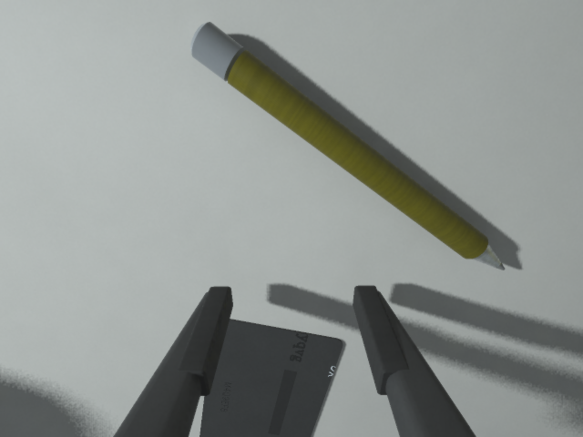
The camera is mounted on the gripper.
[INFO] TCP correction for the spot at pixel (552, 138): Right: 7.7 centimetres, then up: 5.2 centimetres.
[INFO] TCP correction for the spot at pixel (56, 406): Left: 11.6 centimetres, then down: 7.7 centimetres.
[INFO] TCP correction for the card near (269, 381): Left: 1.0 centimetres, then down: 5.3 centimetres.
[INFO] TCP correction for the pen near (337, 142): Right: 1.2 centimetres, then up: 5.2 centimetres.
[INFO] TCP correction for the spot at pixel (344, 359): Right: 2.2 centimetres, then down: 3.9 centimetres.
